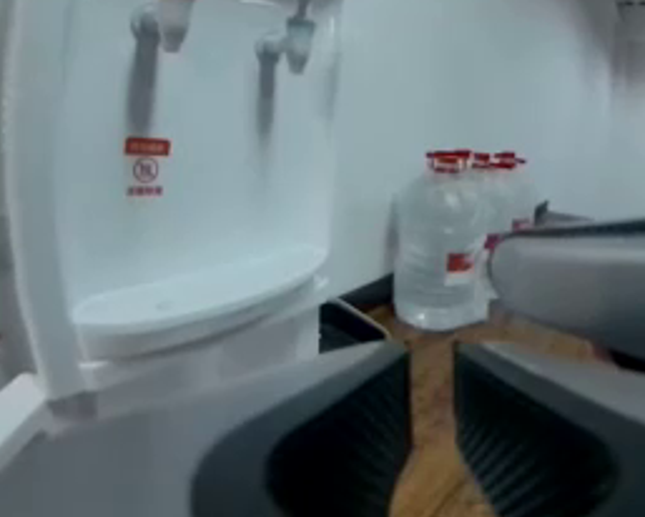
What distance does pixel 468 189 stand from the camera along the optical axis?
96.4 centimetres

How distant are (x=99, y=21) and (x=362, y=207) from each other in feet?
2.850

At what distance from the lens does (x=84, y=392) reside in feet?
0.843

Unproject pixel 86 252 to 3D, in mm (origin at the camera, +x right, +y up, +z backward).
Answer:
(-162, -2, -253)

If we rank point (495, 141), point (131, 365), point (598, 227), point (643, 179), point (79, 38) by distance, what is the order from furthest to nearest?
point (643, 179) > point (495, 141) > point (131, 365) > point (79, 38) > point (598, 227)

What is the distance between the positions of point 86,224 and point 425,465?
0.613 metres

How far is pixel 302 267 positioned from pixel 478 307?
0.840 m

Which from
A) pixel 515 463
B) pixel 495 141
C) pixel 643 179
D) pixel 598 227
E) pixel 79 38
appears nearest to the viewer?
pixel 515 463

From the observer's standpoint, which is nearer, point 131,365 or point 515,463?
point 515,463

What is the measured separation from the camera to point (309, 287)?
0.381 m

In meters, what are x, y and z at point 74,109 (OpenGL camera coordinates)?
(-0.163, 0.085, -0.216)

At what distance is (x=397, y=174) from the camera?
1.093 metres

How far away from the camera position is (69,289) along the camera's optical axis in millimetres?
237

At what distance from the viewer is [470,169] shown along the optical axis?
105.8 centimetres

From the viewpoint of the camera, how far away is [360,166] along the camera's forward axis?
0.983m

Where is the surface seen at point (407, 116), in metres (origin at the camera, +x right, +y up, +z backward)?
(0.250, 0.422, -1.055)

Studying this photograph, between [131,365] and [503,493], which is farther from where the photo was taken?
[131,365]

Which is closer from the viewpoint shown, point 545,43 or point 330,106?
point 330,106

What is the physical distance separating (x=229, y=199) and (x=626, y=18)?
17.425 feet

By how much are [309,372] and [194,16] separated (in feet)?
0.898

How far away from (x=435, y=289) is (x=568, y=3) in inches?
92.71

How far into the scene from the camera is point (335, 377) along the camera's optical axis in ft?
0.318

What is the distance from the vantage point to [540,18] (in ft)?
5.094
